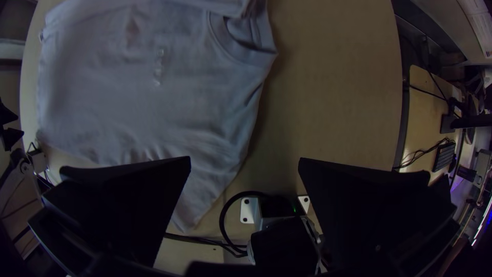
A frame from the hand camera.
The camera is 10 inches above the tabletop.
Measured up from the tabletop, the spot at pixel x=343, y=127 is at 0 inches.
